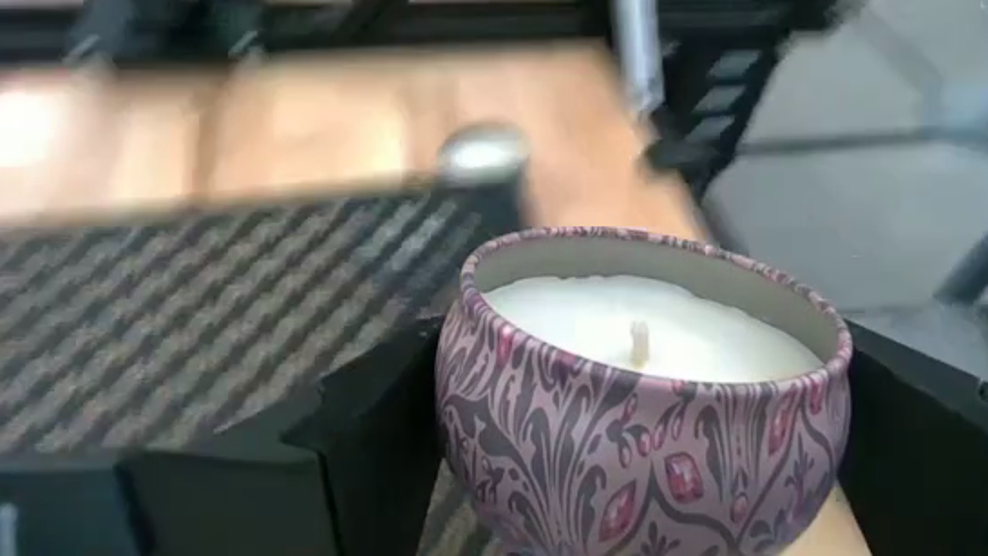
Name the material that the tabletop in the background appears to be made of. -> Light brown wood
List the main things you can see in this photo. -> Candle in a patterned tin, black gripper jaws, dark striped mat, wooden surface
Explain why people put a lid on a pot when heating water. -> A lid traps heat and steam, so the water boils faster.
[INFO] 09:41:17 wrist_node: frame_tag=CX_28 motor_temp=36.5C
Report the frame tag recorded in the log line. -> The frame tag is CX_28.
How far the fingers are from the purple patterned tin located at x=639, y=397, in m? Leave out the unit. -> 0.04
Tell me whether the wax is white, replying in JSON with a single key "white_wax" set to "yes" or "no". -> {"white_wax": "yes"}
